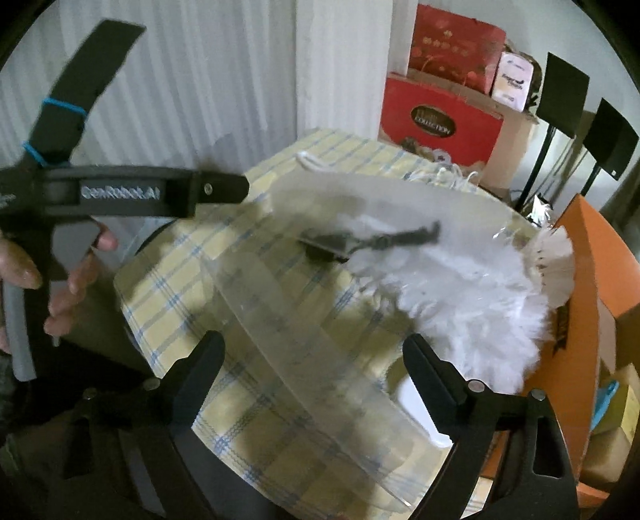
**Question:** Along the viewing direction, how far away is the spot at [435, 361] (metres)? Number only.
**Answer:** 0.082

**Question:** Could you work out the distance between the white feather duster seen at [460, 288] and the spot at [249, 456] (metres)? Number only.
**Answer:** 0.168

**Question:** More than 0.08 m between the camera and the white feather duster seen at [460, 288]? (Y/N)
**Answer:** Y.

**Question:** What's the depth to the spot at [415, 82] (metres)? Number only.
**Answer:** 0.433

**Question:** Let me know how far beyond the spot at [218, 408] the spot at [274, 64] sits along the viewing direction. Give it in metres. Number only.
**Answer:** 0.152

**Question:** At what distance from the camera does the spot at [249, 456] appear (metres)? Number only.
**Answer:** 0.118

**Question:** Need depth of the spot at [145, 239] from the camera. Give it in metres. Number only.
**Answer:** 0.434

